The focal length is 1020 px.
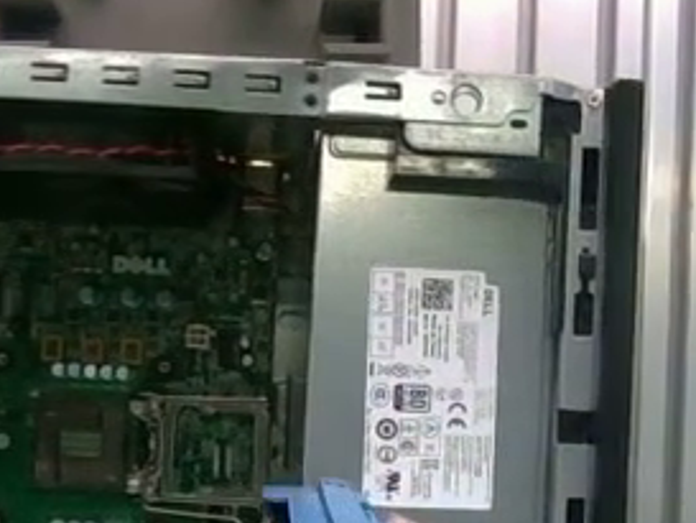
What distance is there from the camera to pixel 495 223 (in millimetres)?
340

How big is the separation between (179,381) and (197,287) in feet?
0.145

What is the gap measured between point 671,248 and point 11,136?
1.075 feet

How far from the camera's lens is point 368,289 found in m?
0.332

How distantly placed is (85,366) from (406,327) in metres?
0.185

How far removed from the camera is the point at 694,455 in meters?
0.500

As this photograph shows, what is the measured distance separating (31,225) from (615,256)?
0.875ft

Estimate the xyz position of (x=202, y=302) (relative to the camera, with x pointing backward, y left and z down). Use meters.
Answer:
(-0.465, 0.067, 0.019)

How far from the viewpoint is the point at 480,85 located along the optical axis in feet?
1.088

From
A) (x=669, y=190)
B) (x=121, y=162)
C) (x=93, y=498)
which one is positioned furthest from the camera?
(x=669, y=190)

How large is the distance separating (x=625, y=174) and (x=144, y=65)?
155 mm

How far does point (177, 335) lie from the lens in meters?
0.461

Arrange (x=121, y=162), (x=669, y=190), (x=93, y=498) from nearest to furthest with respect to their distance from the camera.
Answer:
(x=121, y=162), (x=93, y=498), (x=669, y=190)

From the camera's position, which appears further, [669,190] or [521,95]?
[669,190]

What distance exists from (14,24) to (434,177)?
0.231 metres

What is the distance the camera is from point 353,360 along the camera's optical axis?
32.7 centimetres

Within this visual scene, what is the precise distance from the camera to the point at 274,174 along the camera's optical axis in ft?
1.311

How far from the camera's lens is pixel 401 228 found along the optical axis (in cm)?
33.6

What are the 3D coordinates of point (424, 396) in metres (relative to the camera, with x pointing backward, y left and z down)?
(-0.328, -0.025, 0.044)

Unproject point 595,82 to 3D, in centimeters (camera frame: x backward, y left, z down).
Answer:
(-52.1, -12.1, -8.6)

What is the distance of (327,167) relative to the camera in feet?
1.102

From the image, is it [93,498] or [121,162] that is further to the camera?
[93,498]
